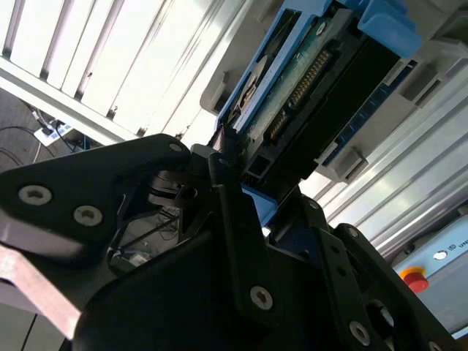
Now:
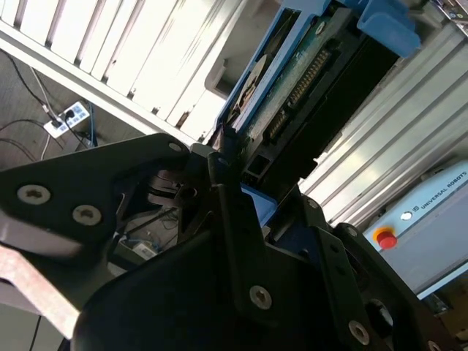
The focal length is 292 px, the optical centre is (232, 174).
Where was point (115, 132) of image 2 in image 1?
hidden
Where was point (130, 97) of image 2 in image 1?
[110, 117]
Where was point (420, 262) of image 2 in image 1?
[454, 303]
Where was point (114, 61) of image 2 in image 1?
[90, 74]
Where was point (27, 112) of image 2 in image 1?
[16, 118]
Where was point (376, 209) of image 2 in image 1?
[403, 242]
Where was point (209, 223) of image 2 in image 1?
on the gripper
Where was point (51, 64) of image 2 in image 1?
[12, 77]
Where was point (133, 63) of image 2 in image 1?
[113, 76]
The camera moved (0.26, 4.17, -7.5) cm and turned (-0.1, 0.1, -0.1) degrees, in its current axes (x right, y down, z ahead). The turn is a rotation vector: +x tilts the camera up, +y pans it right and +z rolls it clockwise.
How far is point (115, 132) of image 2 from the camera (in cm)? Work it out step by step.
Same point in image 1: hidden, so can't triangulate
Estimated depth ≈ 135.8 cm
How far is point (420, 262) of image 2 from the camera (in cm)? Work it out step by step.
Same point in image 1: (454, 303)
Lens distortion: small
Without the rotation = (454, 303) rotated by (0.1, -0.1, 0.1) degrees = (453, 303)
Disparity in y = 303 - 262 = 41 px
Pixels from centre = 303 - 174 = 129 px
Depth = (focal length × move down - pixels from centre × move ahead) / disparity = (292 × 4.17 - 129 × (-7.5)) / 41 = (1217.64 - (-967.5)) / 41 = 2185.14 / 41 = 53.3 cm
